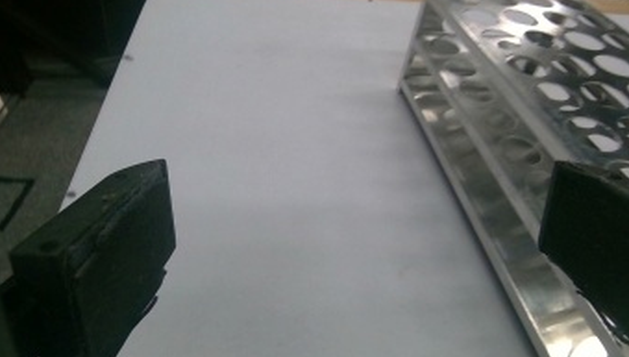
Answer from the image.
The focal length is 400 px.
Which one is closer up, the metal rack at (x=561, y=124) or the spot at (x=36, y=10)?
metal rack at (x=561, y=124)
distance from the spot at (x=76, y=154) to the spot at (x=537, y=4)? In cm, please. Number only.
116.7
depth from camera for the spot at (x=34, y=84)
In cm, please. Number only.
127.8
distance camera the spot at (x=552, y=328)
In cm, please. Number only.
15.4
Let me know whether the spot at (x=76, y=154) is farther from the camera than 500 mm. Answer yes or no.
Yes
